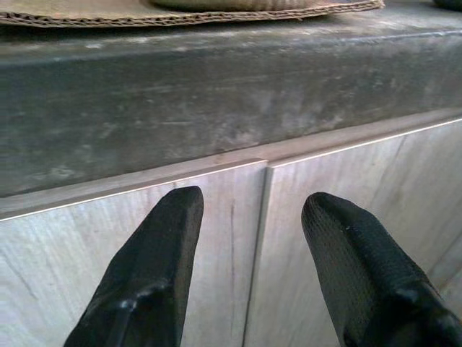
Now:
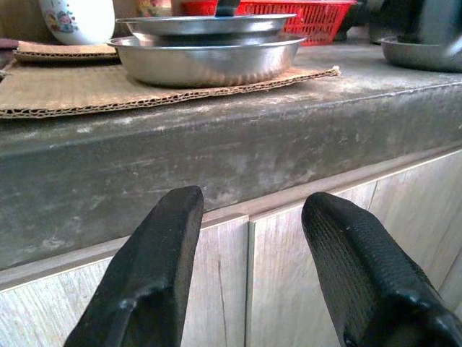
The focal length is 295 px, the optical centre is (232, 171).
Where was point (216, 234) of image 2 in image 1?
[232, 178]
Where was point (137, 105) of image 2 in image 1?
[154, 23]
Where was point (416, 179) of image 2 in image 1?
[446, 137]
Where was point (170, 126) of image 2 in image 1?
[191, 47]
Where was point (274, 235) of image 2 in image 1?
[292, 183]
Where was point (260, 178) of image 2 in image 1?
[284, 119]
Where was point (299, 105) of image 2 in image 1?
[336, 37]
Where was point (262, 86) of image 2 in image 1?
[294, 13]
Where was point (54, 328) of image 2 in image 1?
[66, 259]
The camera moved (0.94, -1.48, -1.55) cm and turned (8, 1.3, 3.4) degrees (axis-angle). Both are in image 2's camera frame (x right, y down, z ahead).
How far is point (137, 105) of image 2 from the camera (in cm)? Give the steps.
Match in image 1: (154, 23)
Lens distortion: small
With the camera's turn undone = (154, 23) rotated by (-8, -1.3, -3.4) degrees = (144, 75)
Disparity in y = 75 - 105 = -30 px
Pixels from centre = 75 - 171 = -96 px
Depth = (focal length × move down - pixels from centre × move ahead) / disparity = (295 × (-1.48) - (-96) × (-1.55)) / (-30) = (-436.6 - 148.8) / (-30) = -585.4 / (-30) = 19.5 cm
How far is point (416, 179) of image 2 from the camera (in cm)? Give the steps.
Match in image 1: (446, 137)
Lens distortion: small
With the camera's turn undone = (446, 137) rotated by (-8, -1.3, -3.4) degrees = (433, 166)
Disparity in x = 433 - 416 = 17 px
Pixels from centre = 433 - 232 = 201 px
Depth = (focal length × move right - pixels from centre × move ahead) / disparity = (295 × 0.94 - 201 × (-1.55)) / 17 = (277.3 - (-311.55)) / 17 = 588.85 / 17 = 34.6 cm
